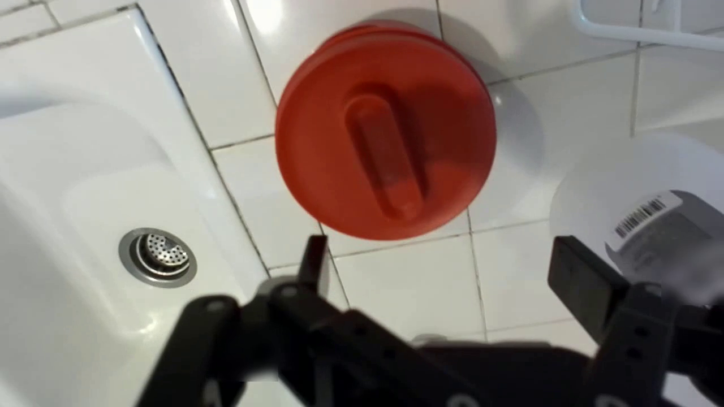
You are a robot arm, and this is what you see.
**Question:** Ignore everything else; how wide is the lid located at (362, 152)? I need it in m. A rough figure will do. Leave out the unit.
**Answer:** 0.12

